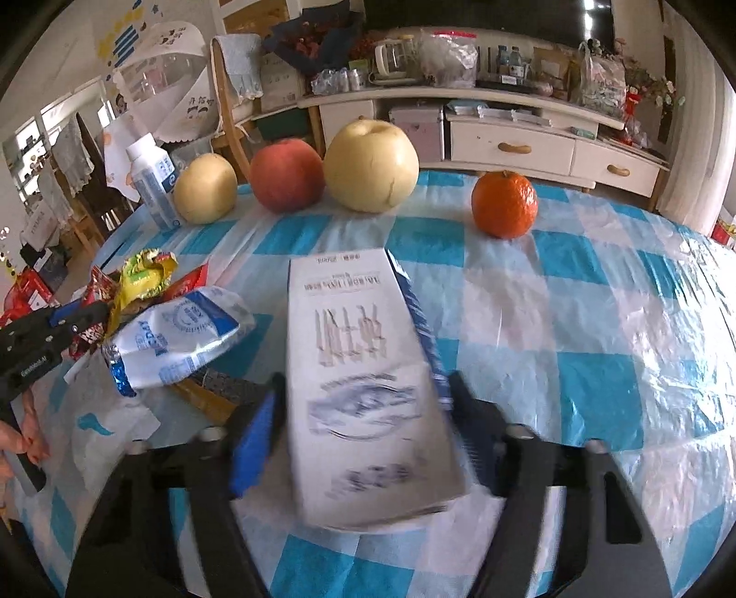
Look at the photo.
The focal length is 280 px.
Measure the surface at (486, 140) to the white box @ (363, 381), straight line. Give it in mm. Leave out the unit.
1189
What depth does the camera see the white box @ (363, 381) at, in mm? Leave out the unit.
97
How far is the surface at (311, 105) from me, looking through this camera, in mm? Leave out the unit.
986
What distance separates the surface at (292, 518) from the surface at (573, 122), in mm? Leave out the unit.
1419
